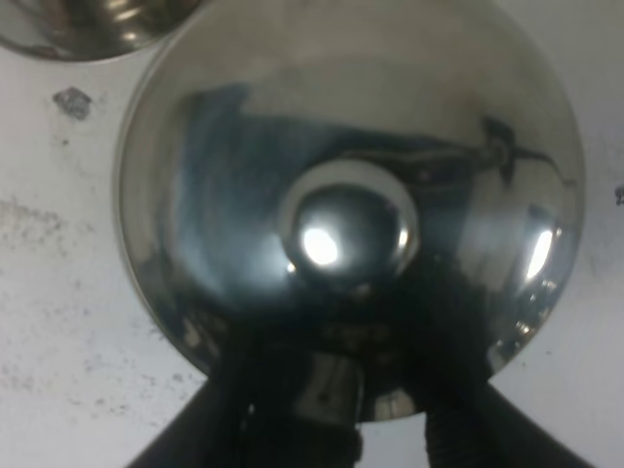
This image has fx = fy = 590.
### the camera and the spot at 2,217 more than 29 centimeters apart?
no

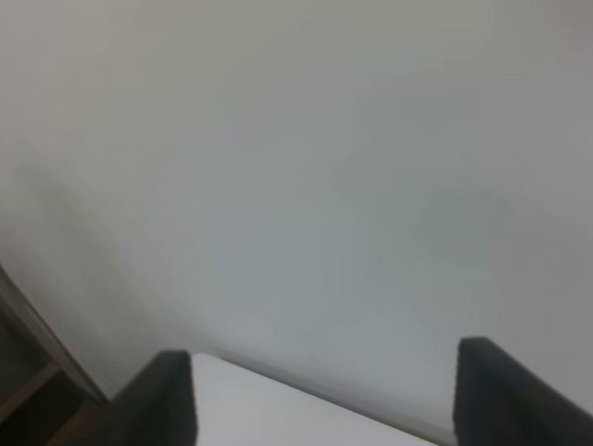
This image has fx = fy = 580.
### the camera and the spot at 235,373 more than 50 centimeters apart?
yes

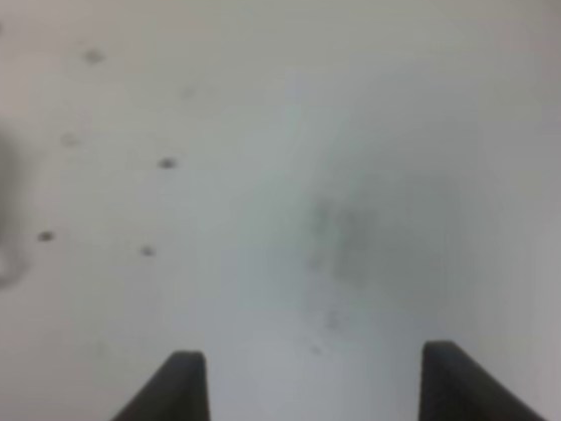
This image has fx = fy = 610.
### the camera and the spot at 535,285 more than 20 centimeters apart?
yes

